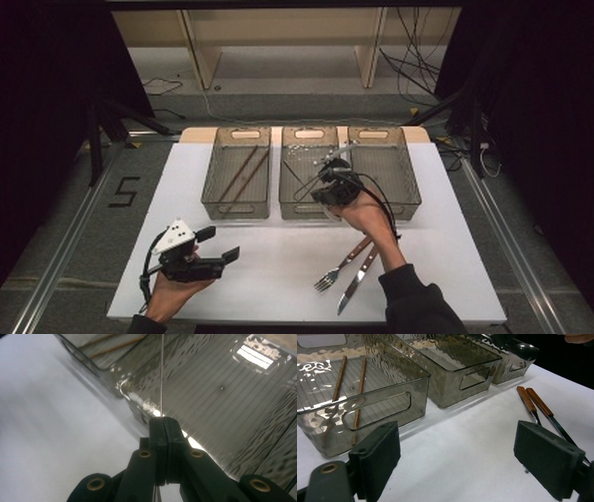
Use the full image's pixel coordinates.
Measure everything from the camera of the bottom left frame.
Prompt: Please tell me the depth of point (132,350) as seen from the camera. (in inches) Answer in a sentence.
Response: The estimated depth of point (132,350) from the camera is 7 inches.

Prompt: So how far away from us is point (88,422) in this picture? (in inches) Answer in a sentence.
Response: Point (88,422) lies at roughly 10 inches from the camera.

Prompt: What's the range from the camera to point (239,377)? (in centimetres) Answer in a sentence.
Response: Point (239,377) is at a depth of 25 centimetres.

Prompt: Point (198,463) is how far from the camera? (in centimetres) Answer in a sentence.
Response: Point (198,463) is at a depth of 6 centimetres.

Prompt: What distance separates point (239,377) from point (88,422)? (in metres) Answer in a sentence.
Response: In the real scene, point (239,377) and point (88,422) are separated by 0.25 metres, point to point.

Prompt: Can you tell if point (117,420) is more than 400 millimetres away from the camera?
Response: no

